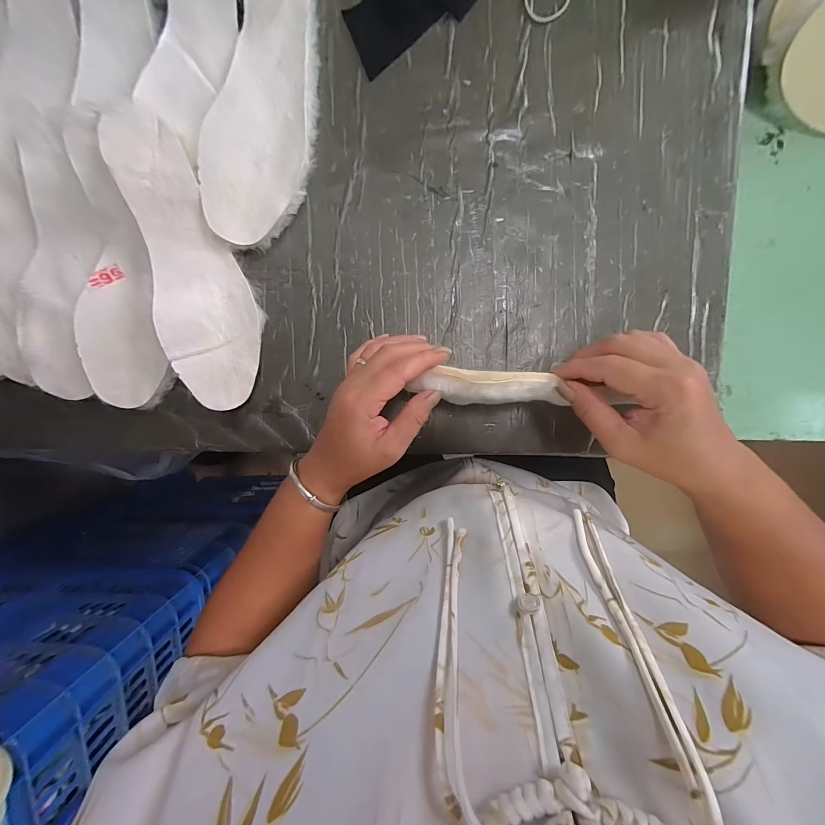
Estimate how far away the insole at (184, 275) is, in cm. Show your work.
Endpoints: (113, 108), (242, 404)
Real span ≈ 31.5 cm
Apparent span = √((242 − 113)² + (404 − 108)²) = 323 px
Focal length ≈ 350 px
Distance = focal length × real span / apparent span = 350 × 31.5 / 323 = 34.1 cm
